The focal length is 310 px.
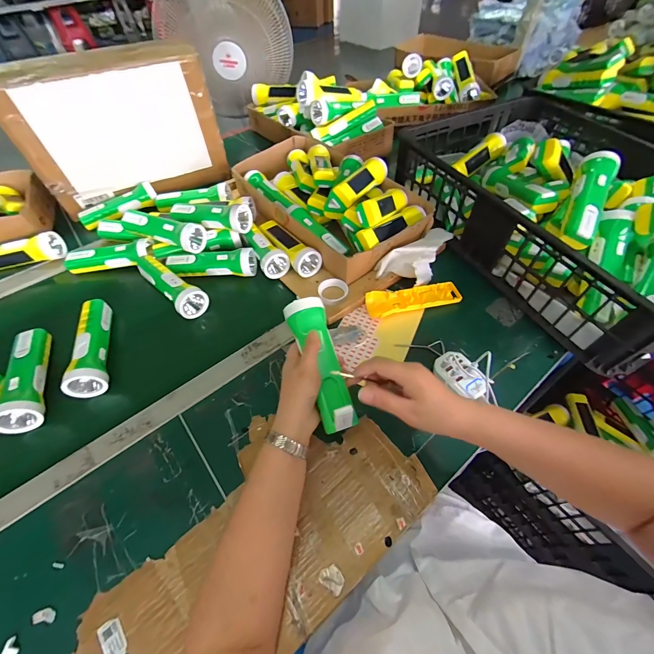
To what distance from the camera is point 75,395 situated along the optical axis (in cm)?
45.1

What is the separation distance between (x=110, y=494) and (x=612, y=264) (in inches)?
30.02

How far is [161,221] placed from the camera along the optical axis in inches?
23.56

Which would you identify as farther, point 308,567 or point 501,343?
point 501,343

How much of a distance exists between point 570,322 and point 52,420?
805mm

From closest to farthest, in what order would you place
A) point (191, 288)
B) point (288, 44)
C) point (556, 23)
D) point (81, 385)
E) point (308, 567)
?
1. point (308, 567)
2. point (81, 385)
3. point (191, 288)
4. point (288, 44)
5. point (556, 23)

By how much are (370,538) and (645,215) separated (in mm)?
559

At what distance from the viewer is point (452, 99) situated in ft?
2.991

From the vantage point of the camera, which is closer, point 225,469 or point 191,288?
point 225,469

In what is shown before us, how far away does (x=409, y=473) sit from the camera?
0.396 m

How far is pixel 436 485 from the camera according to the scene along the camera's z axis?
0.387m

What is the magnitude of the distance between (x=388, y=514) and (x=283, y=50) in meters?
1.308

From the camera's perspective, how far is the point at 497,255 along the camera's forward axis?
0.562m

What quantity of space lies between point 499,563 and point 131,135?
0.964 metres

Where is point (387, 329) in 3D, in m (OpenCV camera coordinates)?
(0.100, 0.005, 0.519)

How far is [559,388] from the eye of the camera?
78.9cm

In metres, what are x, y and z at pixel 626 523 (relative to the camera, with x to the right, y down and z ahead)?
(0.279, 0.184, 0.294)

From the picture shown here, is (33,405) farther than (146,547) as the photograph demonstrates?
Yes

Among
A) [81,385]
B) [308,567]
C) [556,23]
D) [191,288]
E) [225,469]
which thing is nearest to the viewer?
[308,567]

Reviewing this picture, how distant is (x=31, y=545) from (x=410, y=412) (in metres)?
0.459

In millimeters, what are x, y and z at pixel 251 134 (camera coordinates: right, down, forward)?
(-242, -620, 1015)

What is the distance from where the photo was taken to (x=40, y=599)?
1.098 ft

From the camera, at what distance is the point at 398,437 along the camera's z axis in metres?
0.421
